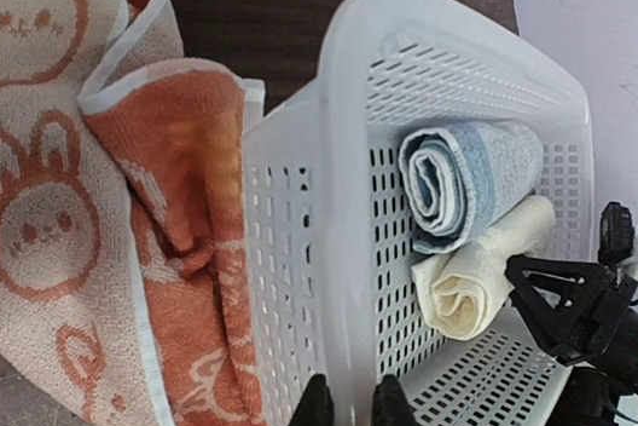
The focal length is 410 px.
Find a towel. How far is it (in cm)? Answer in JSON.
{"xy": [468, 171], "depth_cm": 24.2}
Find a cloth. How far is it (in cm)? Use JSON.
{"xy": [63, 103], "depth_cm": 12.1}
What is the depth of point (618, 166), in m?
0.482
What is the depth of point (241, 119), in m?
0.170
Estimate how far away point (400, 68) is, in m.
0.157
